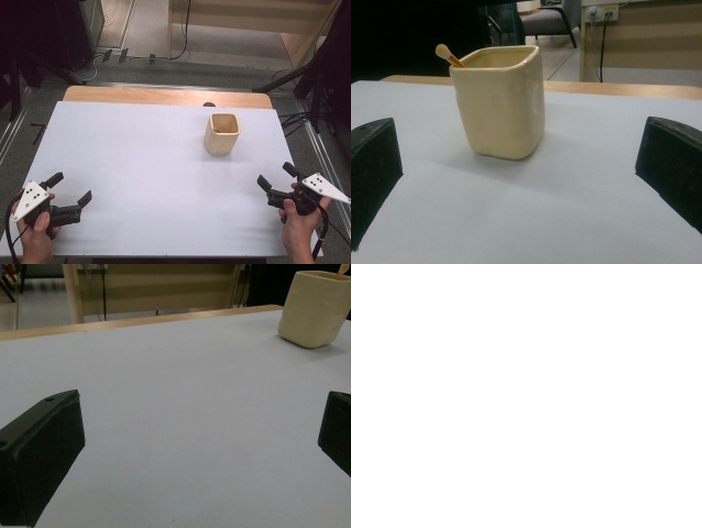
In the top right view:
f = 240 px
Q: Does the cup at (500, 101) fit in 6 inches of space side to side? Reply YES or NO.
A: YES
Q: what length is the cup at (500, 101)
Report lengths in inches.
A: 5.4 inches
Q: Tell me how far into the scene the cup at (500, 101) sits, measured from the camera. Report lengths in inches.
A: 9.2 inches
